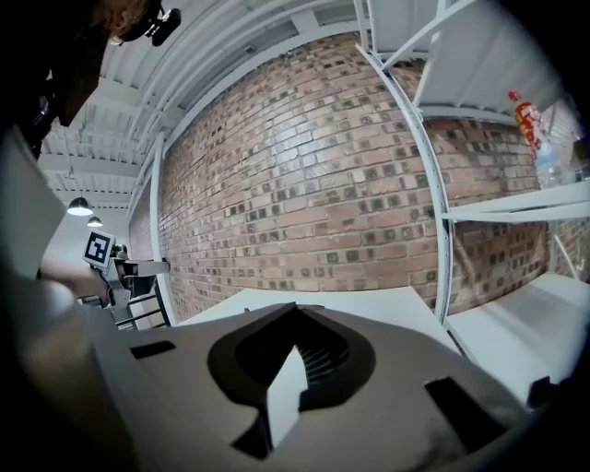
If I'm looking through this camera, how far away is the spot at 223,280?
Approx. 33.0 inches
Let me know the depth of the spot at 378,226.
Approx. 18.8 inches
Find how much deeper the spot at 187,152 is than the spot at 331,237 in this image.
Approx. 18.5 inches
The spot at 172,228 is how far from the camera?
Approx. 46.4 inches
